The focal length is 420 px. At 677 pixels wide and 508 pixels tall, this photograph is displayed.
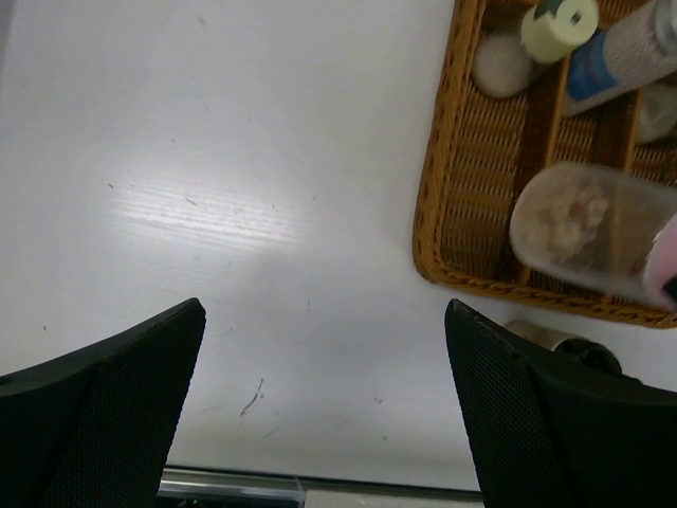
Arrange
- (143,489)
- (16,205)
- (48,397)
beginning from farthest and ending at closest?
(16,205) > (143,489) > (48,397)

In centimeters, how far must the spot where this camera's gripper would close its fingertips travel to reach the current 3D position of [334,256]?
26.1

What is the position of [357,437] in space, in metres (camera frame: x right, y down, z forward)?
(0.019, 0.181, 0.418)

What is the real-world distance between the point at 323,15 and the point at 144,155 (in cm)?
21.8

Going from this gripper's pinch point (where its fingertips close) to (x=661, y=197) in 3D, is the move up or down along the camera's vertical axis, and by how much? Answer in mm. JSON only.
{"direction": "up", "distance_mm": 44}

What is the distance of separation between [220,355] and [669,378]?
0.51 meters

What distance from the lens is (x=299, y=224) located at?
0.40 m

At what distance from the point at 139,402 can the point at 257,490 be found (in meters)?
0.35

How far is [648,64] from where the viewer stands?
0.32 meters

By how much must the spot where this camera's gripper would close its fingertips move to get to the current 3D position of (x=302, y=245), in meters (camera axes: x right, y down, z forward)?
(-0.029, -0.029, 0.255)

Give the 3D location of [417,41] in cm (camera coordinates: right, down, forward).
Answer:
(8.0, -21.9, 41.9)

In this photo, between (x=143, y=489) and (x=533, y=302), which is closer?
(x=143, y=489)

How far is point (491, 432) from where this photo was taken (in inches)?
3.98

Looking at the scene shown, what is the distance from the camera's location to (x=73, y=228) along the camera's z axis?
370 millimetres

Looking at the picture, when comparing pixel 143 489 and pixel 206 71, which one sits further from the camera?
pixel 206 71

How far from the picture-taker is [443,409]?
17.00 inches

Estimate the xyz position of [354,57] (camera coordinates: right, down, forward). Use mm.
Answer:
(16, -198, 409)

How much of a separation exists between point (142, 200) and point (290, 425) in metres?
0.26

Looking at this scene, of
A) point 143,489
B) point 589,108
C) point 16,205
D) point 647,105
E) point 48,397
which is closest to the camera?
point 48,397

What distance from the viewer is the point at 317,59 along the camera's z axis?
0.40 m

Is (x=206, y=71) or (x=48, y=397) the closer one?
(x=48, y=397)

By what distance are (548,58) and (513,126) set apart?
91 mm

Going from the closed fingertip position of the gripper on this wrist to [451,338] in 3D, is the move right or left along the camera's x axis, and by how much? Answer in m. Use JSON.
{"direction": "right", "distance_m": 0.043}

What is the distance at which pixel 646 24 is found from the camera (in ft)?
1.02

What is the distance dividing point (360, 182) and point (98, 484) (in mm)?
357

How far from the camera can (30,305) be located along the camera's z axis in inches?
14.39

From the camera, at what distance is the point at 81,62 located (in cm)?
36.8
